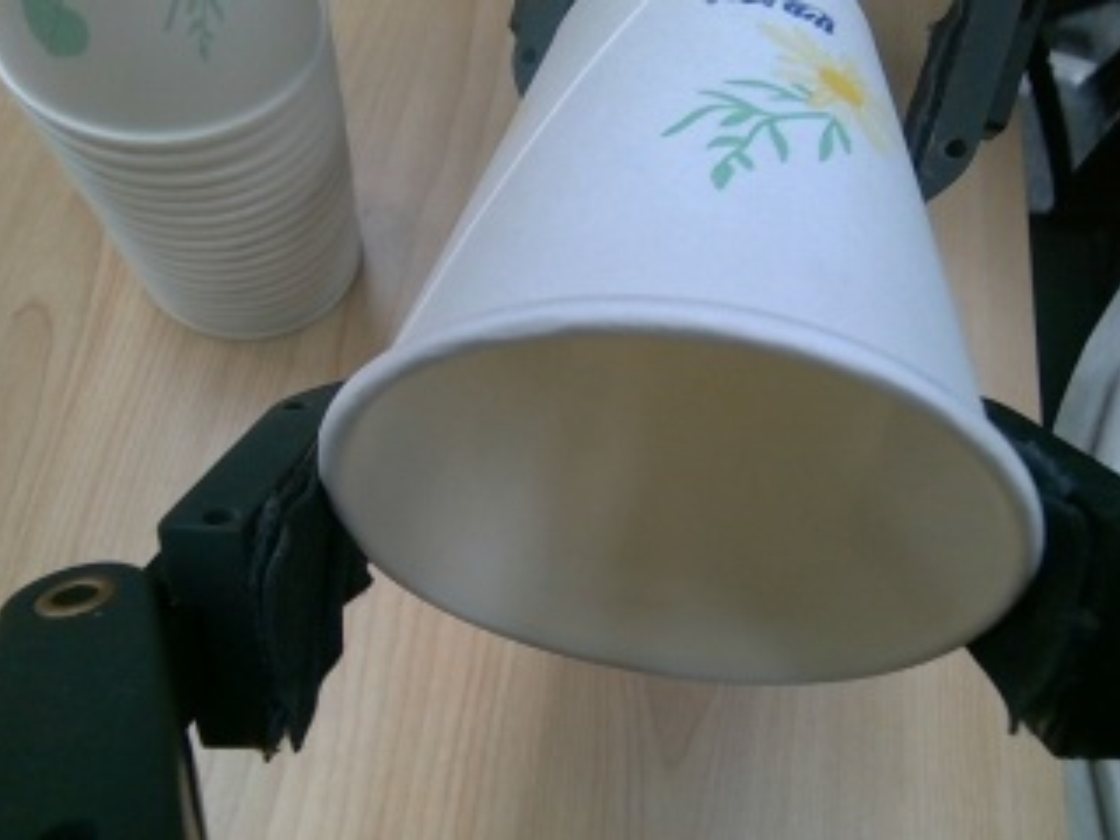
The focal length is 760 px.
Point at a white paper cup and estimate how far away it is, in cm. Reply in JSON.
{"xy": [673, 327], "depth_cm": 5.4}
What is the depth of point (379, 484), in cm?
8.1
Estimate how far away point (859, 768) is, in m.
0.228
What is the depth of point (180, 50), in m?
0.144
